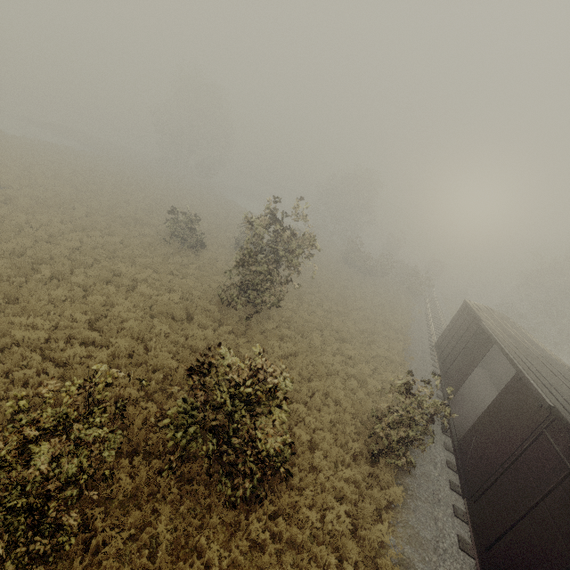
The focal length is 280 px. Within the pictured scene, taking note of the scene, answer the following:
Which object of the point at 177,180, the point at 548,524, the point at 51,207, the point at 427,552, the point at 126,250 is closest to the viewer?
the point at 548,524

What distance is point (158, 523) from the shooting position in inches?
236

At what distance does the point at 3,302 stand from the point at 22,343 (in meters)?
2.47

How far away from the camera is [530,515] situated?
19.7 feet

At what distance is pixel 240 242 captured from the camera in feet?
82.5

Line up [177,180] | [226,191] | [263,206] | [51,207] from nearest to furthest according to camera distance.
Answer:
[51,207] → [177,180] → [226,191] → [263,206]

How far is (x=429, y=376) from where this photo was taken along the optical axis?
1758cm

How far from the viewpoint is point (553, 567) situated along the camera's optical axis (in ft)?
16.6

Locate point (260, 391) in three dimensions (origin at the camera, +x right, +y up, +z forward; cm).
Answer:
(-60, -260, 697)

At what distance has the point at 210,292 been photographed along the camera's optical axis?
16531 mm

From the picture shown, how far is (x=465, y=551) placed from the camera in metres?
7.87

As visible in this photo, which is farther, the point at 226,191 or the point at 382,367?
the point at 226,191

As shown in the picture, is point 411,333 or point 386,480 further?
point 411,333

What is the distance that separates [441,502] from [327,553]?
456cm

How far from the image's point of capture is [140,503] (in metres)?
6.54

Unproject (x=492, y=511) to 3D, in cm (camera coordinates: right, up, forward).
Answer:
(512, -558, 701)

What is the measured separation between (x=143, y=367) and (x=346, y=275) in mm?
29035

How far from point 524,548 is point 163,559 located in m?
7.24

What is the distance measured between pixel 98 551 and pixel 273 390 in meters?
4.51

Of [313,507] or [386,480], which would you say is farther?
[386,480]
